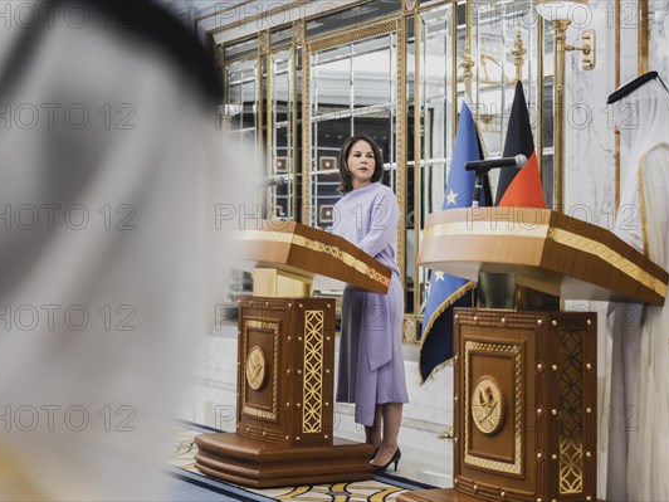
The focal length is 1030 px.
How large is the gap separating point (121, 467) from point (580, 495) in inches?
127

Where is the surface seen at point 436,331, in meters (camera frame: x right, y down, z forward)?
(0.59, 0.46, 5.90)

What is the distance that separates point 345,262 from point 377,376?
884 millimetres

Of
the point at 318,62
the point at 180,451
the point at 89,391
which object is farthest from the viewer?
the point at 318,62

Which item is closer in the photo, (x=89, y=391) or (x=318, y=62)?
(x=89, y=391)

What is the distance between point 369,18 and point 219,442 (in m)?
3.95

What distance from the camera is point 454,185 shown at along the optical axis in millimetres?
5763

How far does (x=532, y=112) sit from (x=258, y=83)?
3542 mm

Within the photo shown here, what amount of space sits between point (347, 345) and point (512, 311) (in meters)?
1.96

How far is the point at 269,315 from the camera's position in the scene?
195 inches

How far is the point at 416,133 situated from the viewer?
7.34m

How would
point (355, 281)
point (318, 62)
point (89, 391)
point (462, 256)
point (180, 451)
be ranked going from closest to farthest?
1. point (89, 391)
2. point (462, 256)
3. point (355, 281)
4. point (180, 451)
5. point (318, 62)

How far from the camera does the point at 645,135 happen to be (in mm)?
4050

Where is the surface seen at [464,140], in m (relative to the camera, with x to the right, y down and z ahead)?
(0.75, -0.64, 5.91)

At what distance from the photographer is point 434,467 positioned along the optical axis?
563cm

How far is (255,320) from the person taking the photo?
16.6 feet

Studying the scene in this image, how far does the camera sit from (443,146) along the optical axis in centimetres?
710

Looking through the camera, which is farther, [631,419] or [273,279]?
[273,279]

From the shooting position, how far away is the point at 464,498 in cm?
375

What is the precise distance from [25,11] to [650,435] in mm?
3631

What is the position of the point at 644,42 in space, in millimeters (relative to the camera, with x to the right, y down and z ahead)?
(1562, -1052, 5182)

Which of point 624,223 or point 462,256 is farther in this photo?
point 624,223

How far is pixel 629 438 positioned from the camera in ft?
13.2
